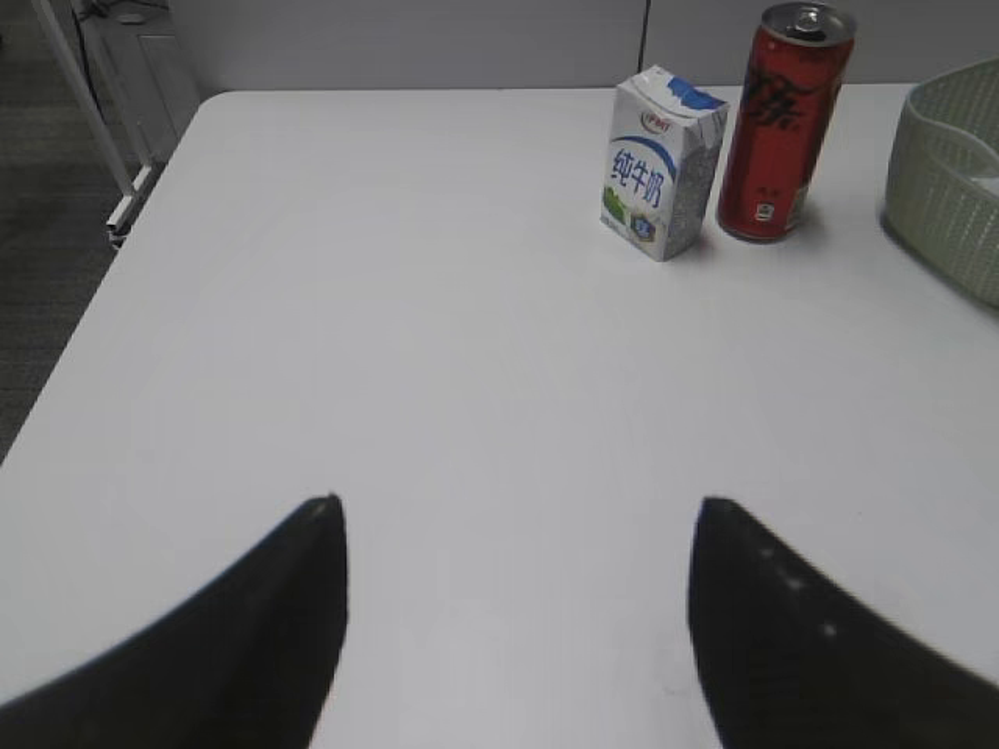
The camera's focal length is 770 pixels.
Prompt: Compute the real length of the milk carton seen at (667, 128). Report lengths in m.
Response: around 0.109 m

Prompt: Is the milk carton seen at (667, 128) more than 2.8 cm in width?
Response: yep

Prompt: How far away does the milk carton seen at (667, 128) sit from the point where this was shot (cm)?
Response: About 44.2 cm from the camera.

